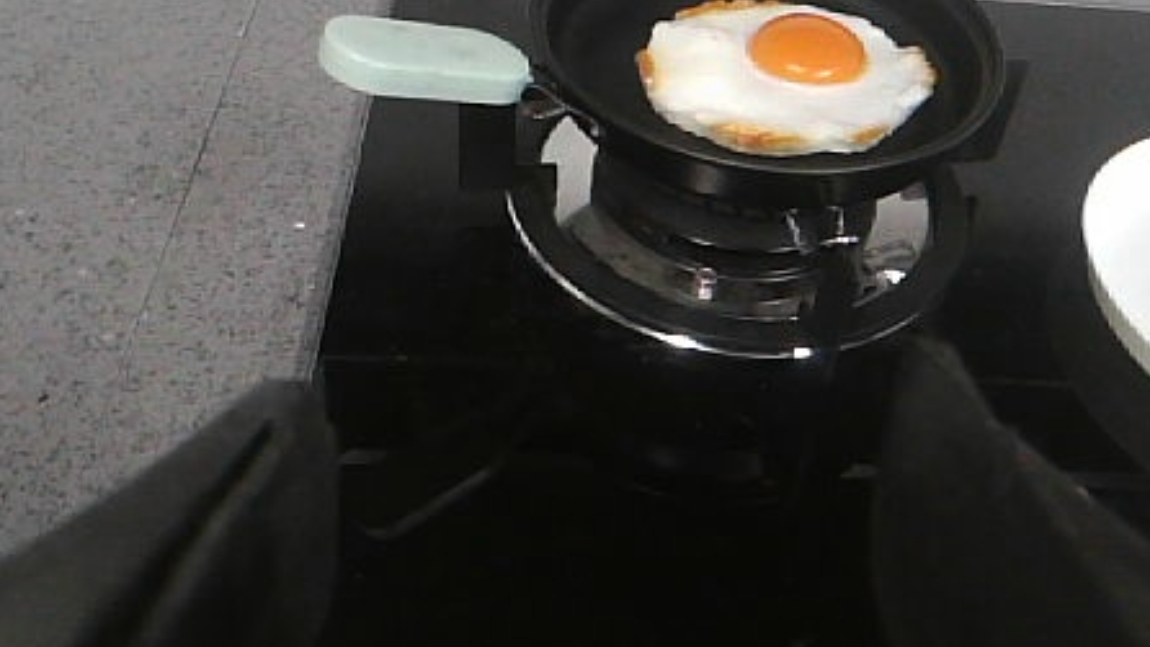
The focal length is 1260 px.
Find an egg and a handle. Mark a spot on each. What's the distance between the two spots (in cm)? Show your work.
Egg: pixel (746, 73), depth ~ 43.2 cm
Handle: pixel (380, 55), depth ~ 35.0 cm
Gap across the image ~ 10.9 cm
Depth gap = 43.2 - 35.0 = 8.2 cm
Distance = sqrt(gap across the image**2 + depth gap**2) = sqrt(10.9**2 + 8.2**2) = 13.6 cm
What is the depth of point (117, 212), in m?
0.46
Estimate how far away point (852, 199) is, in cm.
39.2
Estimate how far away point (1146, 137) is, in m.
0.56
